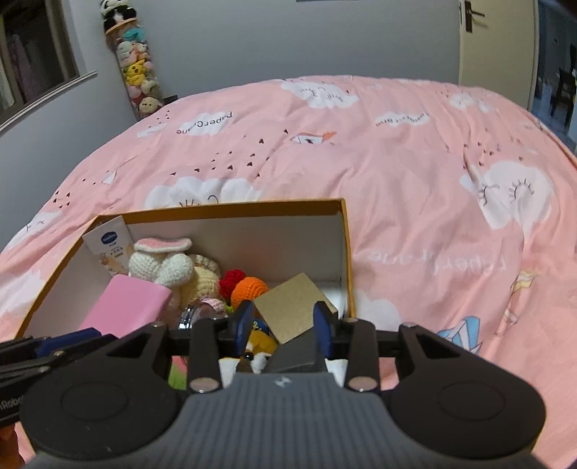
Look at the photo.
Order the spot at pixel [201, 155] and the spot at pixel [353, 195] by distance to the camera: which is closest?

the spot at pixel [353, 195]

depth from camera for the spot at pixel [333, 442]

3.9 centimetres

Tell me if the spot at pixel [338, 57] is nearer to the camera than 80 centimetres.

no

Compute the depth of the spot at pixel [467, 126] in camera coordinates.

51.7 centimetres

